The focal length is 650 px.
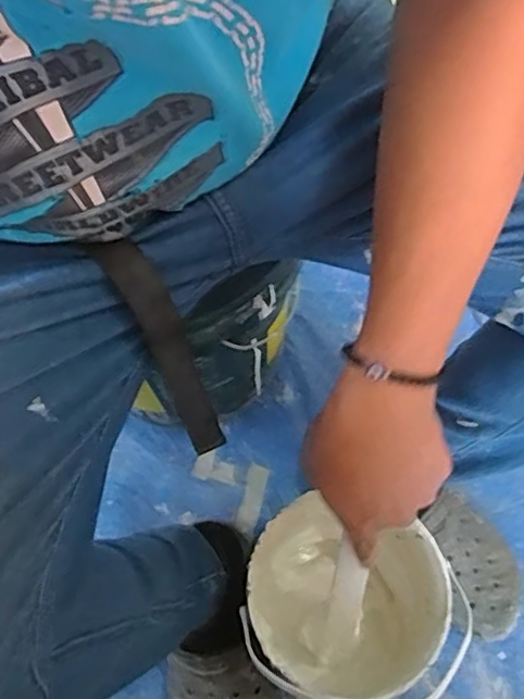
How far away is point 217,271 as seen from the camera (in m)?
0.43

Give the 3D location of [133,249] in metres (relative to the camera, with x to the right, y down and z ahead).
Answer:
(-0.073, -0.057, 0.371)

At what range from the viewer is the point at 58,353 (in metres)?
0.37

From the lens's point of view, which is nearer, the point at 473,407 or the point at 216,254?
the point at 216,254

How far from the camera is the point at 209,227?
1.263 ft

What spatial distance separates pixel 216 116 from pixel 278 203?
0.303ft

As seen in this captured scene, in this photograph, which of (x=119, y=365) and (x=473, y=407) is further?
(x=473, y=407)

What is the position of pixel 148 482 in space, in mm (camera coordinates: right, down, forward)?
(-140, 164, 811)

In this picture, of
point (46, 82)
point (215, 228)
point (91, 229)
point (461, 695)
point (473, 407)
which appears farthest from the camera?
point (461, 695)

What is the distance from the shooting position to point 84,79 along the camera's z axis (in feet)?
0.88

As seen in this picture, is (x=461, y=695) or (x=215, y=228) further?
(x=461, y=695)

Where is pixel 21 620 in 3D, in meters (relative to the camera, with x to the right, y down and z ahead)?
(-0.116, 0.130, 0.318)

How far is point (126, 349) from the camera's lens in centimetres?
39.5

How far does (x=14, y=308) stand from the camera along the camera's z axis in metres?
0.36

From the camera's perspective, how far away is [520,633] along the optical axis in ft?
2.35

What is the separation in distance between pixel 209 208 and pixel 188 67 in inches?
4.53

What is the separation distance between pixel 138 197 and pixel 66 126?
0.06m

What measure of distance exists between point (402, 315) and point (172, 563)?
0.35m

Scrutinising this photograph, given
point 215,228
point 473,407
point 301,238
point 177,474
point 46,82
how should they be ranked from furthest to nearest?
1. point 177,474
2. point 473,407
3. point 301,238
4. point 215,228
5. point 46,82

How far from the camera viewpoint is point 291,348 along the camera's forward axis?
2.857 feet

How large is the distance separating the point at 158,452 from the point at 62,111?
23.52 inches

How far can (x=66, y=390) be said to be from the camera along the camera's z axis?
14.51 inches

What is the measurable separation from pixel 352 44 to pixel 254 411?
1.655 feet
